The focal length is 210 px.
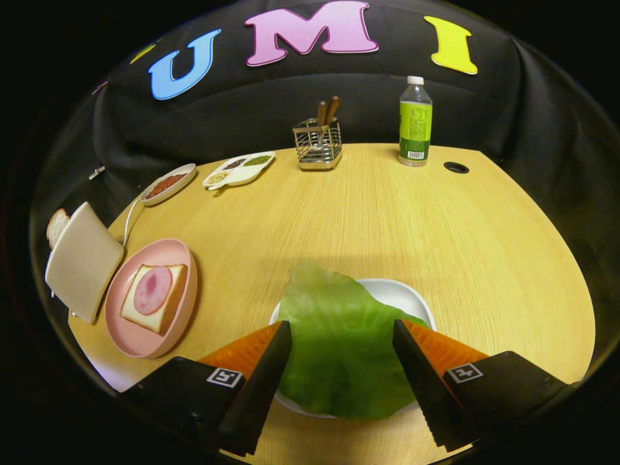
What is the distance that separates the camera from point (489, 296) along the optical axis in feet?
0.47

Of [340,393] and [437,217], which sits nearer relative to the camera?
[340,393]

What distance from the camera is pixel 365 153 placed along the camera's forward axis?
0.46 meters

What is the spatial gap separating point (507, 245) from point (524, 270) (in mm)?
49

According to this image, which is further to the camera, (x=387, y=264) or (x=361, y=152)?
(x=361, y=152)

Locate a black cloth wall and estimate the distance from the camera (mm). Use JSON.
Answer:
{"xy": [306, 108], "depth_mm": 502}

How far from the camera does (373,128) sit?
0.52 metres

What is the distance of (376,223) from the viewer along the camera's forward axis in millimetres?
259

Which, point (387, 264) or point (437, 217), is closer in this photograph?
point (387, 264)

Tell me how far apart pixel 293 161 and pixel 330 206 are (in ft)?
0.81

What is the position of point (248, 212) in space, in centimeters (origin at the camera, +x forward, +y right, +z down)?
(33.8, -10.1, -3.8)

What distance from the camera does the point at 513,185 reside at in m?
0.28

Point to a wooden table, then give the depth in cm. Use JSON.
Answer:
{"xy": [376, 219], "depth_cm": 26.5}

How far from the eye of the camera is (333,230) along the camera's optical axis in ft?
0.86

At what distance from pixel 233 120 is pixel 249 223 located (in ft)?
1.57

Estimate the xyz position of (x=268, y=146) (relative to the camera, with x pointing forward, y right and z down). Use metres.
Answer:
(0.609, -0.140, -0.309)

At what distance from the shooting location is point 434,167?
36.0 cm

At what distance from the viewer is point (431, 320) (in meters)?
0.14

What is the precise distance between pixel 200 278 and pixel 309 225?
0.544 ft
